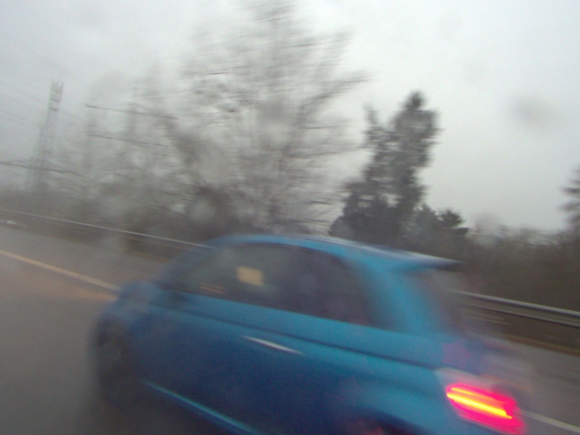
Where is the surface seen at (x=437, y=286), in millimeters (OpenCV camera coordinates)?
(770, 347, 1944)

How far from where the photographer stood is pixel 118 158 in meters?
29.4

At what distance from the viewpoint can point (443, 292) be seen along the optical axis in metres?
1.90

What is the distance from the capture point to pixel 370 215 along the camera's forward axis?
37.9 meters

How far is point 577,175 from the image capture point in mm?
35385

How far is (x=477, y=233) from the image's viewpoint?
72.3 metres

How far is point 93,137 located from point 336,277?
29.0 m

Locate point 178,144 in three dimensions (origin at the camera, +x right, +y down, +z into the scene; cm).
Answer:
(-595, -375, 2098)

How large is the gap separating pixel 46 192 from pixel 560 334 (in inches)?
1114

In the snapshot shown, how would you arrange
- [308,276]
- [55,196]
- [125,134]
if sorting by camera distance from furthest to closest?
[55,196] → [125,134] → [308,276]

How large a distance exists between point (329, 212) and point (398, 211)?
1368 centimetres

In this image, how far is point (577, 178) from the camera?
115 ft

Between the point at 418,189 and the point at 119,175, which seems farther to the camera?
the point at 418,189

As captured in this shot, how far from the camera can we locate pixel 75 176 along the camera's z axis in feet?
82.4

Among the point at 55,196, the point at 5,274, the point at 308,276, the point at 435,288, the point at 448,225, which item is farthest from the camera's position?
the point at 448,225

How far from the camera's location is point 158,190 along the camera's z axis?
23.6m

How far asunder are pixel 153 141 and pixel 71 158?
5194 millimetres

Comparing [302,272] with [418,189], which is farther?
[418,189]

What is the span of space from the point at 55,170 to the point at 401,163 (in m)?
29.1

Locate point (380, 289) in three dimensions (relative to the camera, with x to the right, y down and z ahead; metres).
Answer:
(0.55, 0.42, 2.27)

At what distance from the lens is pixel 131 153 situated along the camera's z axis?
992 inches

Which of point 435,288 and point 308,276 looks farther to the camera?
point 308,276

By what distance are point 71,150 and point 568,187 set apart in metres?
43.4
